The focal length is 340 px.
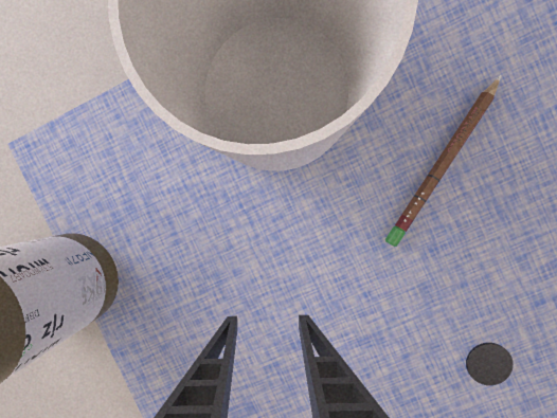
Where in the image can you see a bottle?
(9, 311)

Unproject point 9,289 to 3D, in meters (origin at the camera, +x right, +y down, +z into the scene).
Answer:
(-0.108, 0.032, 0.133)

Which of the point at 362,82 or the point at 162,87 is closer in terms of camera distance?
the point at 162,87

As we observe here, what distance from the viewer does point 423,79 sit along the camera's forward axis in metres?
0.195

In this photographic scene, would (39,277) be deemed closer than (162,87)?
No

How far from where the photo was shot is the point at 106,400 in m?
0.217

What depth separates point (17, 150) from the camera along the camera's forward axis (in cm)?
20.7

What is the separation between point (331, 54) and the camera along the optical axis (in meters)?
0.192

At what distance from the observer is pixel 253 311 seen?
0.207 meters

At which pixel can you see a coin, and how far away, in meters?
[489, 363], 0.201 meters

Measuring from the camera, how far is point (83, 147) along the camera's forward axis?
20.5 centimetres

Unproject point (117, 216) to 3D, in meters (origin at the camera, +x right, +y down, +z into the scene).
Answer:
(-0.099, 0.005, 0.207)

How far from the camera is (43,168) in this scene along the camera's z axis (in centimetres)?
20.7

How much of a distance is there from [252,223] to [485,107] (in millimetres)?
141

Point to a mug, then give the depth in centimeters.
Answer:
(262, 49), 19.3 centimeters

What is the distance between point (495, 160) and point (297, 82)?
0.388 ft

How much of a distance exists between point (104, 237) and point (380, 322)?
0.176 meters

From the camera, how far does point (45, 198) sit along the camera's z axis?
0.684ft

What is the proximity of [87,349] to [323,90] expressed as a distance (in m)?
0.217

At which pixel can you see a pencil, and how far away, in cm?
[443, 164], 19.0 cm
